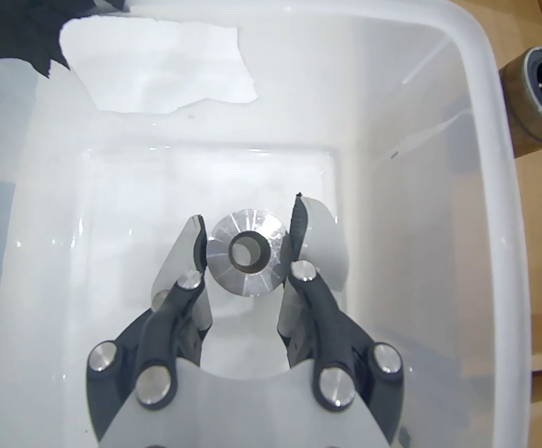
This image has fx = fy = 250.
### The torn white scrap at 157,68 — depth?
around 9.3 cm

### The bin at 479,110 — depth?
around 7.5 cm

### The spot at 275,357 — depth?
around 15.3 cm

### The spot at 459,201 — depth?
around 8.2 cm

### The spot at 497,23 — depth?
around 19.8 cm

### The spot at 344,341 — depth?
around 7.0 cm

